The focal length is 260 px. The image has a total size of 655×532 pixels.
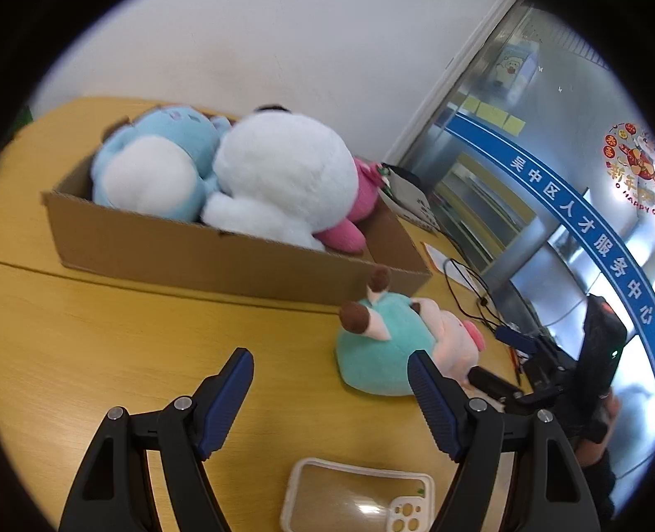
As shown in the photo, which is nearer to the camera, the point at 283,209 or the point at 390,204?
the point at 283,209

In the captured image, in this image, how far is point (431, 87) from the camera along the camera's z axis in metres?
0.789

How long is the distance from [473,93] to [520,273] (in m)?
0.776

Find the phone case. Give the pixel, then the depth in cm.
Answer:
[357, 499], 14.4 cm

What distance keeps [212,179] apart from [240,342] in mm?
169

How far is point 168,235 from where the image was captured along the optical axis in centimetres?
16.6

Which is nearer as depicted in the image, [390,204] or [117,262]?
[117,262]

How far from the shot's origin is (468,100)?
0.785 metres

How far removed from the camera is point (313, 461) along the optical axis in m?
0.157

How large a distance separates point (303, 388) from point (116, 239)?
0.679ft

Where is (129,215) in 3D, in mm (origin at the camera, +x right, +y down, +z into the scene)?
(-144, -40, 141)

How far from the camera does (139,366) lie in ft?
0.483

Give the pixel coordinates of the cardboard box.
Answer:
(204, 257)

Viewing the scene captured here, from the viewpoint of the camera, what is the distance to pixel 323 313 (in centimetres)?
28.8

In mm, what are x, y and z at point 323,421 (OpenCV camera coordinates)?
(-4, 135, 192)

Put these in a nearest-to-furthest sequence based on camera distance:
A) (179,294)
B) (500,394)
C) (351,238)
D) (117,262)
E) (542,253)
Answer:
(500,394) → (117,262) → (179,294) → (351,238) → (542,253)

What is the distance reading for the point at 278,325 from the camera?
0.246 metres

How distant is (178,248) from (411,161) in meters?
1.060

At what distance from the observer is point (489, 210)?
0.718m
